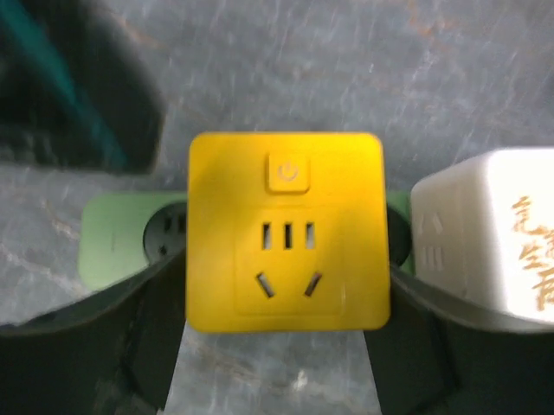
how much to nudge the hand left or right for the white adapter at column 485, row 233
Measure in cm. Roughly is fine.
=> 7 cm right
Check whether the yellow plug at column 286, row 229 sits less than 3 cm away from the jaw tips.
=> no
